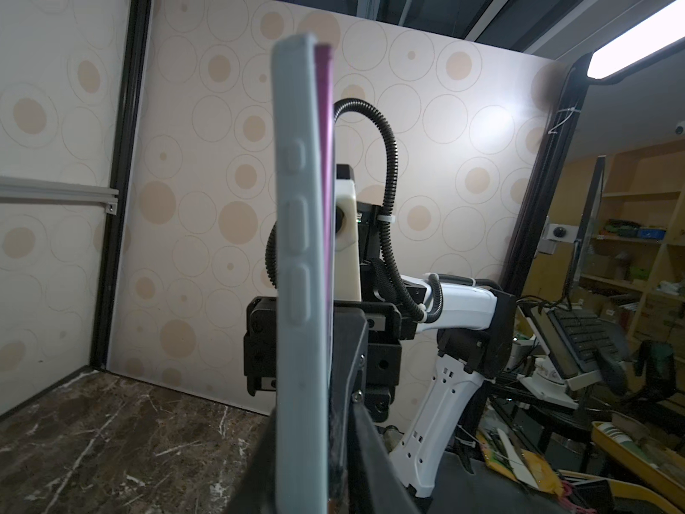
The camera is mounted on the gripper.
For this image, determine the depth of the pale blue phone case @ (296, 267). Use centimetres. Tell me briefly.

The pale blue phone case @ (296, 267) appears at a camera distance of 5.6 cm.

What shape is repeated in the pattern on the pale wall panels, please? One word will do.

Circles

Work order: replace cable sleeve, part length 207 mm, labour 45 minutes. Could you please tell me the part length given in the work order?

207 mm

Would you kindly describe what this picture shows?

A slim, pale blue phone-like object stands upright close to the camera, with a white and black robot arm behind it, patterned wall panels, and a cluttered work area with shelves to the right.

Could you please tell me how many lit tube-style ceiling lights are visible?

There is one lit light visible.

